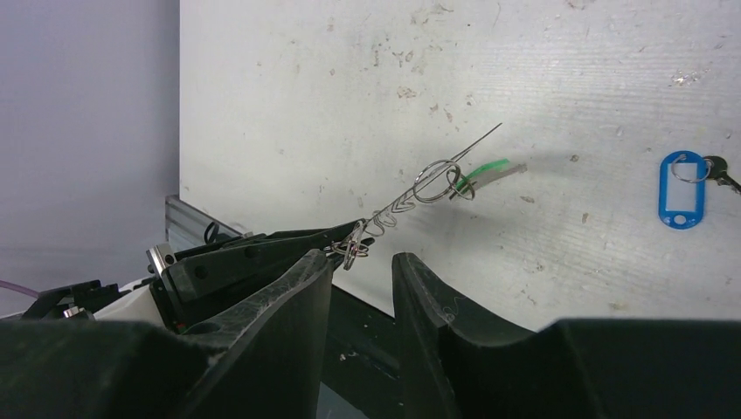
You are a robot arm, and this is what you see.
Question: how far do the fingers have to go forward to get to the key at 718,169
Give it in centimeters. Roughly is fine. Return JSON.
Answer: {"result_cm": 8}

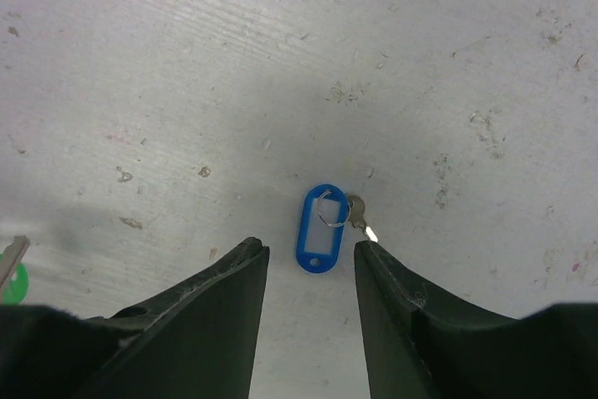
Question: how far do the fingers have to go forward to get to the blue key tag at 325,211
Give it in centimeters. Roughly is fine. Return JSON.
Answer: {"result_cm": 3}

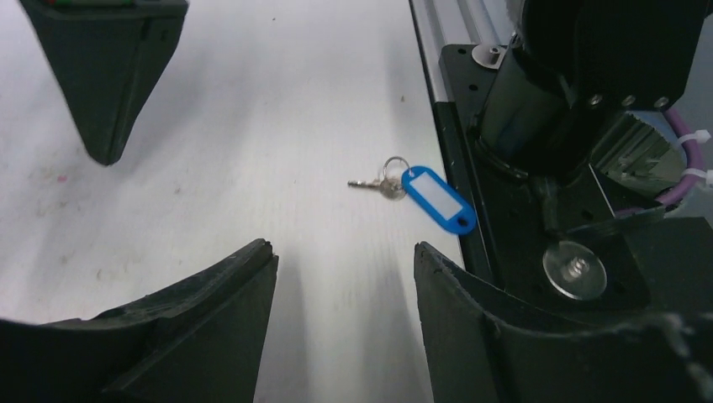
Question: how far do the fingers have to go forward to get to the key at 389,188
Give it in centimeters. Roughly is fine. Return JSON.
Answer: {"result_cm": 6}

